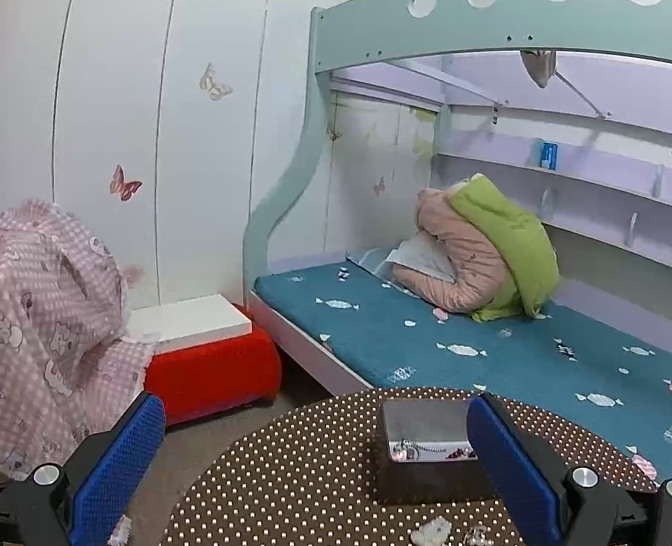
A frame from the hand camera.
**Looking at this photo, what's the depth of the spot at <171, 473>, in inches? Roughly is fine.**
41 in.

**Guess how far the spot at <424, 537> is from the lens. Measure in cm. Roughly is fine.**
28 cm.

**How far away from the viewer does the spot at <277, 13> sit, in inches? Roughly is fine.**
52 in.

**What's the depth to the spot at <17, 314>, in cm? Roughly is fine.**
49 cm.

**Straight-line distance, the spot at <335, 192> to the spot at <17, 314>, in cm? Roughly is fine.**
147 cm.

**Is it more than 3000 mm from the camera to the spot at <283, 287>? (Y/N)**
N.

